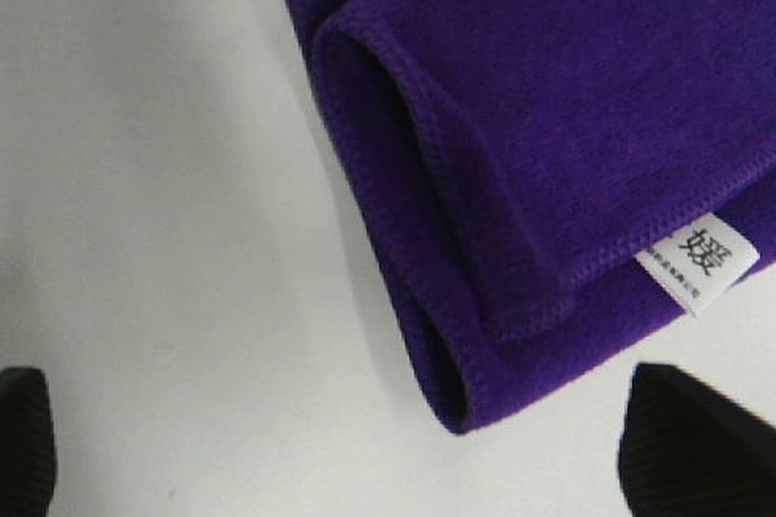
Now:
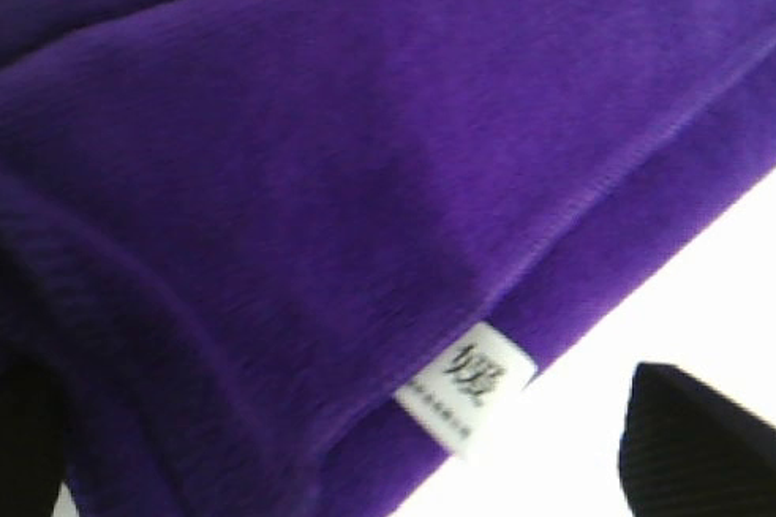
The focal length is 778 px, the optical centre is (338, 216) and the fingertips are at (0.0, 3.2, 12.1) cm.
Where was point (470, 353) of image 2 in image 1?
[702, 236]
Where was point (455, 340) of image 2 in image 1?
[690, 222]
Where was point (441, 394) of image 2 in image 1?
[676, 263]
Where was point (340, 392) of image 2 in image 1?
[595, 244]
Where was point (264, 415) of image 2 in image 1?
[538, 242]
